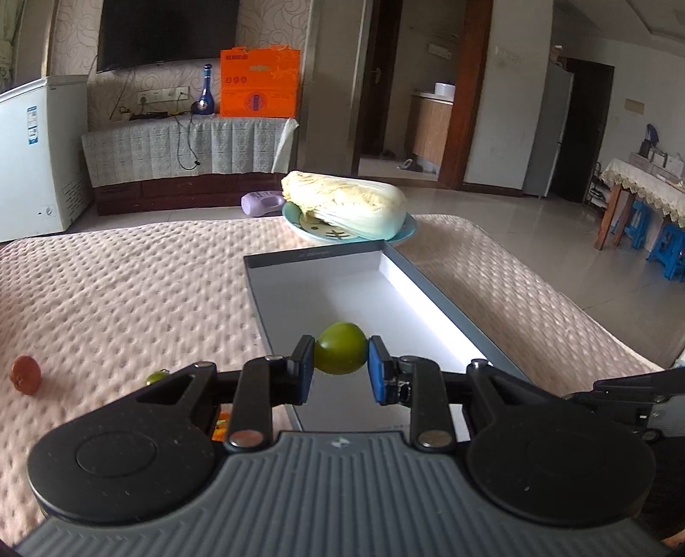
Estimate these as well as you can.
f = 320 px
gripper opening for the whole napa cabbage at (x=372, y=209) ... 7.1 centimetres.
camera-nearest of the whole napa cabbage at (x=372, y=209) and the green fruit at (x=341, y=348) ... The green fruit.
